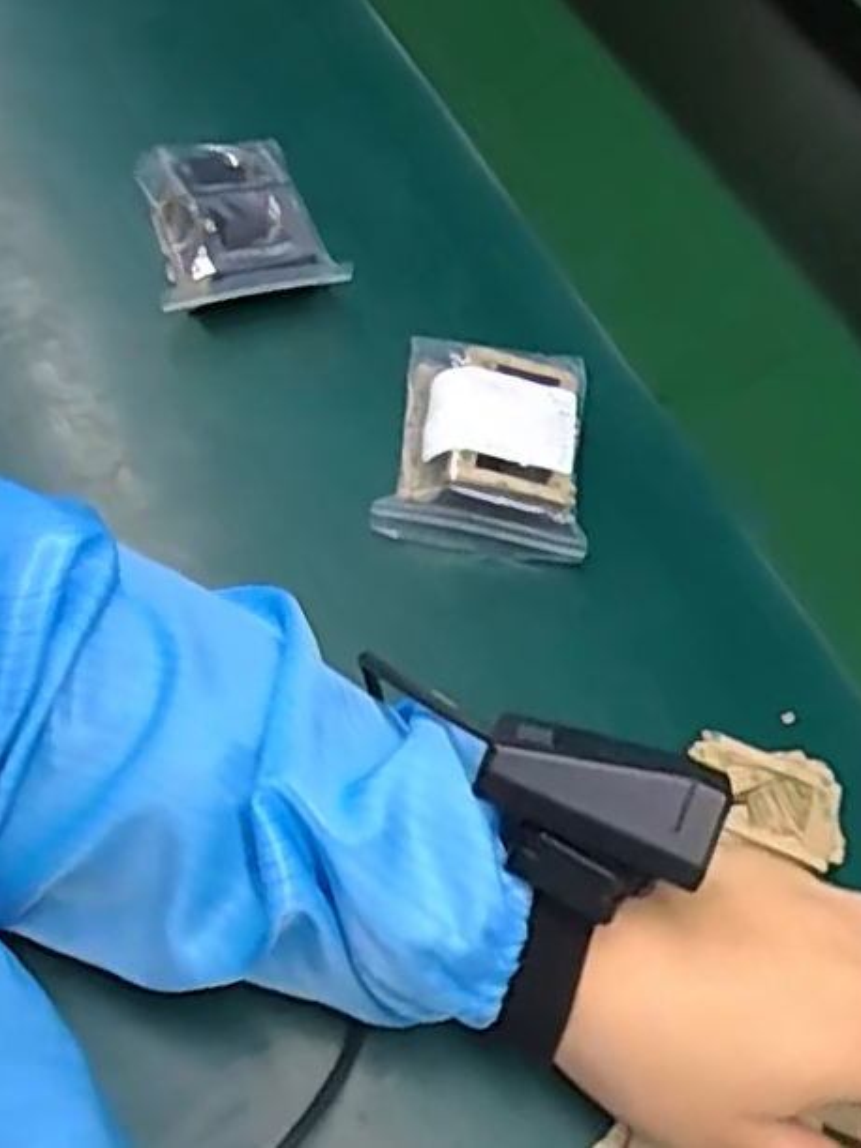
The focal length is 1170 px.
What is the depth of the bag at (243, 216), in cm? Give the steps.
Edge pixels: (162, 306), (353, 270)
Actual size ≈ 9.8 cm
Apparent size = √((353 - 162)² + (306 - 270)²) = 194 px
Distance = focal length · actual size / apparent size = 1170 · 9.8 / 194 = 59.1 cm
